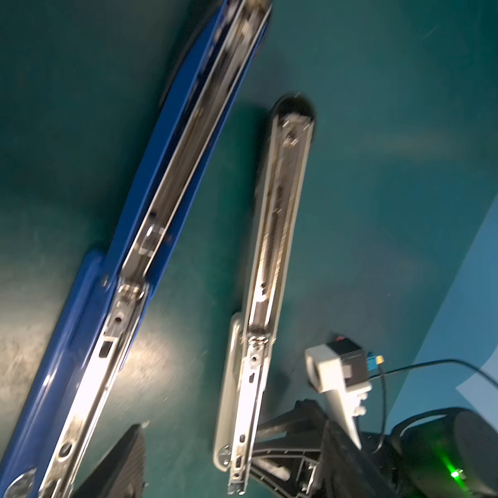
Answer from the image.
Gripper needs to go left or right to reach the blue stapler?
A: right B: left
B
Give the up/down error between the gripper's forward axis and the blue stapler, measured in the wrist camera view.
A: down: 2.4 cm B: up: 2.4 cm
B
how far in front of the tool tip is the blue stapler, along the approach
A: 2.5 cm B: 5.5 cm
B
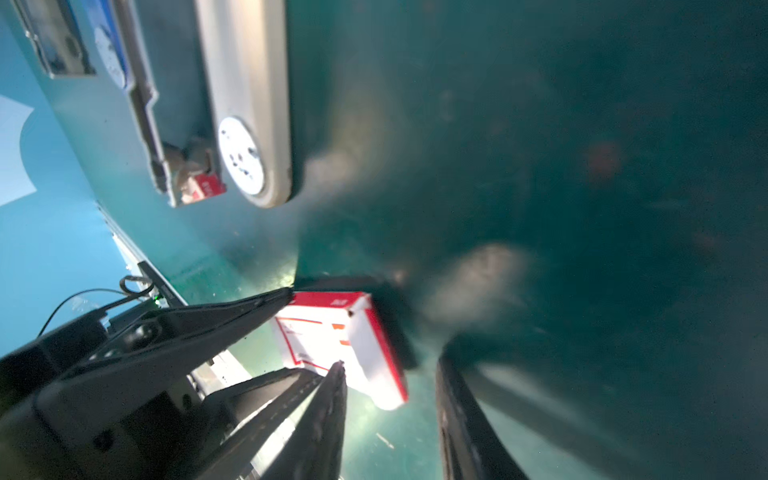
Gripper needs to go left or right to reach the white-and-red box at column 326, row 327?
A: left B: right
A
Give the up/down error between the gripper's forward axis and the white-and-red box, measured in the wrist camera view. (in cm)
up: 0.8 cm
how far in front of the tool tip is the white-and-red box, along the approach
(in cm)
1.3 cm
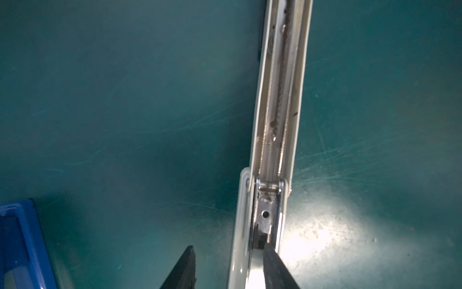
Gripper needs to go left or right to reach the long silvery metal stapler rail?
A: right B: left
A
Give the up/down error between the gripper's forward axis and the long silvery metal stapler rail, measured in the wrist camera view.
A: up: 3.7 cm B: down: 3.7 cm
A
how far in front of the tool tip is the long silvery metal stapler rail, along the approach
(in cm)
2.0 cm
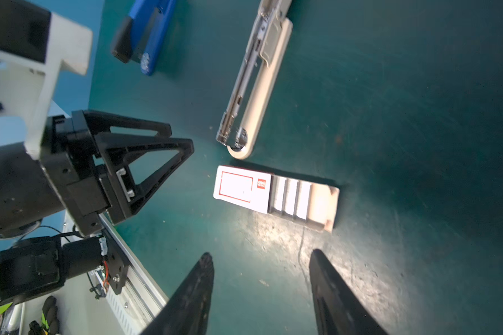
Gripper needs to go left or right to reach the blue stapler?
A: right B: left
B
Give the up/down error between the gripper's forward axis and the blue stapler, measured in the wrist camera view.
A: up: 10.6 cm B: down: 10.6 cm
A
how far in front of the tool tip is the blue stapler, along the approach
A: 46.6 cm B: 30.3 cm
B
